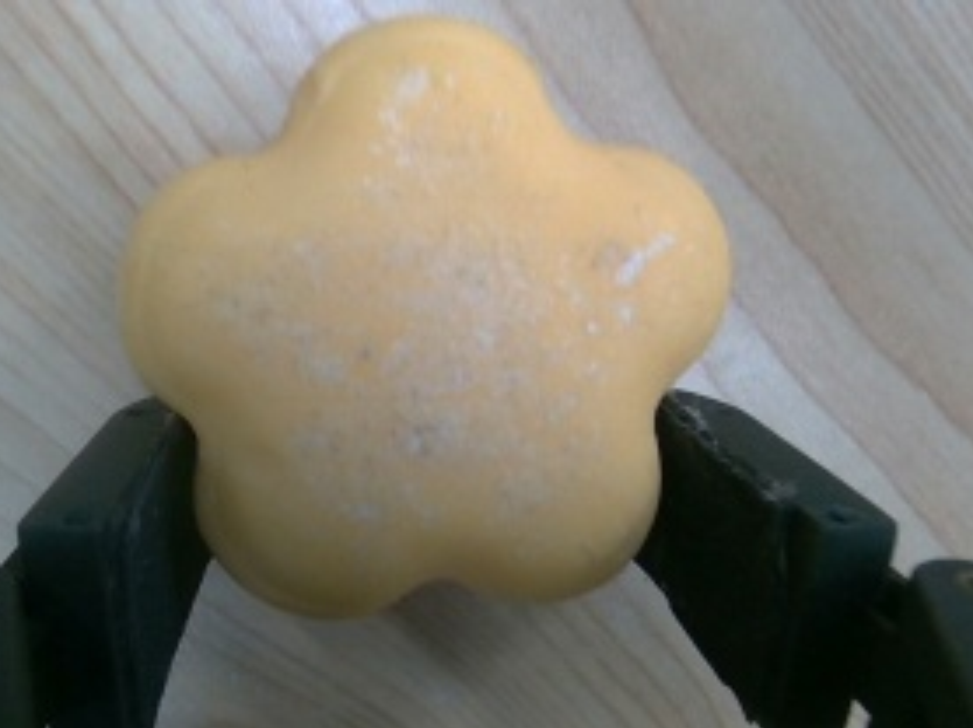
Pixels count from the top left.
How much jaw opening does the yellow flower-shaped soap require? Measure in m. Just the number. -> 0.056
how far away is the yellow flower-shaped soap from the camera in this shot
Measure in m. Just the number. -> 0.069
